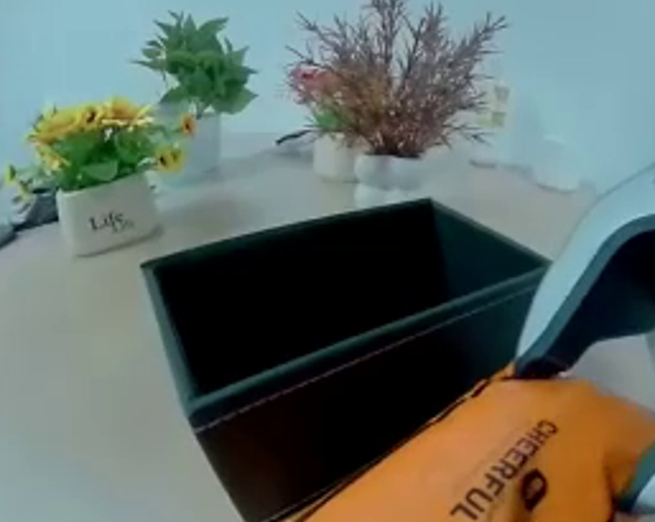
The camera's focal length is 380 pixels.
Input: Taking 18 cm as the threshold, is the spot at pixel column 230, row 431 beyond it from the camera?
Output: No.
Input: What is the depth value of the spot at pixel column 256, row 403?
Output: Around 13.8 cm.
Input: So how far is the spot at pixel column 103, row 240 from the spot at pixel column 230, row 431?
Output: Around 43.1 cm.
